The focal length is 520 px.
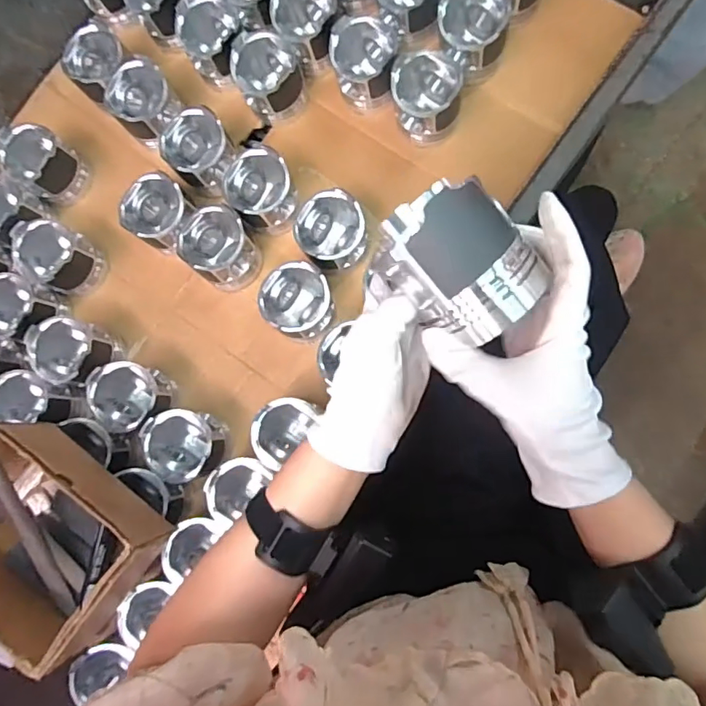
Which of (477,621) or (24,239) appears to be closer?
(477,621)

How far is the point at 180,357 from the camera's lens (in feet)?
2.243

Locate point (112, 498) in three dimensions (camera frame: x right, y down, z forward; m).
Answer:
(-0.250, 0.151, 0.537)

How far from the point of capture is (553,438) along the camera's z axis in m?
0.297

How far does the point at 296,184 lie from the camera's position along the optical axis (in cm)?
69.2

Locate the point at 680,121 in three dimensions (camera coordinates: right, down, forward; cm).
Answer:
(69.2, -48.8, 109.3)

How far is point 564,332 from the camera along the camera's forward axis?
299mm

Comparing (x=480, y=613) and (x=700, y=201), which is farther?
(x=700, y=201)

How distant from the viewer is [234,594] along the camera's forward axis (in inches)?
13.59

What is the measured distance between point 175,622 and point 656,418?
3.304ft

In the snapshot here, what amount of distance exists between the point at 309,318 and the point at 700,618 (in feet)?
1.441

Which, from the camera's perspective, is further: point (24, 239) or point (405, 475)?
point (24, 239)

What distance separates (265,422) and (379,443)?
267mm

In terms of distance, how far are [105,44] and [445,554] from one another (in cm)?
76.0

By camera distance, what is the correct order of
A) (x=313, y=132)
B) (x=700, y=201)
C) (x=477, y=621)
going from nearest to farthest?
(x=477, y=621) < (x=313, y=132) < (x=700, y=201)

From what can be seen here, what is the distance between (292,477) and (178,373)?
388 mm

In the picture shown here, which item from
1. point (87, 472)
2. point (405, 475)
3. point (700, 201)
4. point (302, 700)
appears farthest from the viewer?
point (700, 201)

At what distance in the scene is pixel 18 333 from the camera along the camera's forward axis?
2.103 ft

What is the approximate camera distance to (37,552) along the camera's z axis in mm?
539

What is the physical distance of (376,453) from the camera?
0.341m

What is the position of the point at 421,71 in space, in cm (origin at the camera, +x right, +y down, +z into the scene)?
(8.3, -34.5, 63.5)

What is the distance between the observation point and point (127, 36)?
0.706 meters

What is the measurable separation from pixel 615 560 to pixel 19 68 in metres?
0.939
